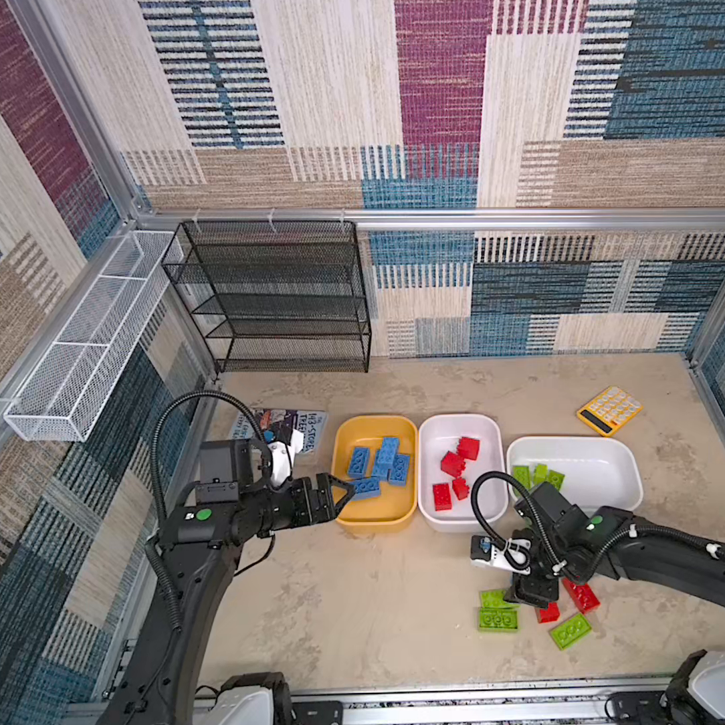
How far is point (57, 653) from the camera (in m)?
0.749
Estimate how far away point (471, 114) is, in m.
0.843
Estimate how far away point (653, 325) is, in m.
1.222
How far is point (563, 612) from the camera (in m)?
0.848
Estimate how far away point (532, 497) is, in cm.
68.4
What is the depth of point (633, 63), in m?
0.794
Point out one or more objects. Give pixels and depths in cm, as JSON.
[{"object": "green lego plate hollow", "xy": [489, 620], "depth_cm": 83.1}, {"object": "red lego brick tall", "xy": [468, 448], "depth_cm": 103.9}, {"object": "green lego plate", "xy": [572, 630], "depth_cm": 82.9}, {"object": "large red lego brick", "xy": [454, 465], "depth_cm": 101.7}, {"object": "red lego brick flat", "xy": [445, 494], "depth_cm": 97.5}, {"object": "black wire mesh shelf", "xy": [266, 296], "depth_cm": 112.0}]
